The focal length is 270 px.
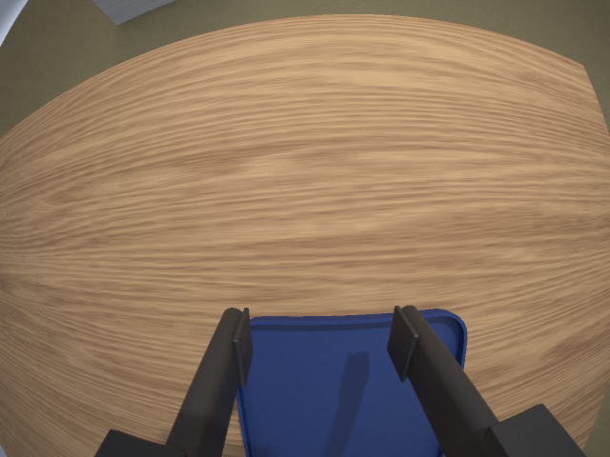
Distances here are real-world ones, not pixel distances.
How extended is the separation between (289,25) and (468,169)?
0.563 ft

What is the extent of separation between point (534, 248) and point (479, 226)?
0.054m

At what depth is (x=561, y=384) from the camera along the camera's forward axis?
0.427 feet

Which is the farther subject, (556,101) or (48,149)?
(48,149)

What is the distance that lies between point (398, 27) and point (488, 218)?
0.527ft

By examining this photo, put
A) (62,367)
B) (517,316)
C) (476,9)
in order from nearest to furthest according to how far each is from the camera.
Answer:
(517,316)
(62,367)
(476,9)

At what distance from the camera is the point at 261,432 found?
0.484 feet

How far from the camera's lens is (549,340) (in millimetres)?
136

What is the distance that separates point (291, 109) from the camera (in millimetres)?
163

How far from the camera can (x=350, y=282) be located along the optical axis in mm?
153

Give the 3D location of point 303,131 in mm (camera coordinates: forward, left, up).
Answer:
(161, 1, 61)

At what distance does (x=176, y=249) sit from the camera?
0.535 ft

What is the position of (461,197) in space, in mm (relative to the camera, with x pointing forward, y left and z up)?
(151, -100, 20)

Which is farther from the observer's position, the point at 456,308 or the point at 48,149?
the point at 48,149

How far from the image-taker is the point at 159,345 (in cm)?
16.0

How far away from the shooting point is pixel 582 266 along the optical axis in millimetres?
137

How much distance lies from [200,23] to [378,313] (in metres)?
1.351

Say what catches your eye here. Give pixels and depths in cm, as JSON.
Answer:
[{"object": "tray", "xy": [335, 387], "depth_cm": 14.6}]
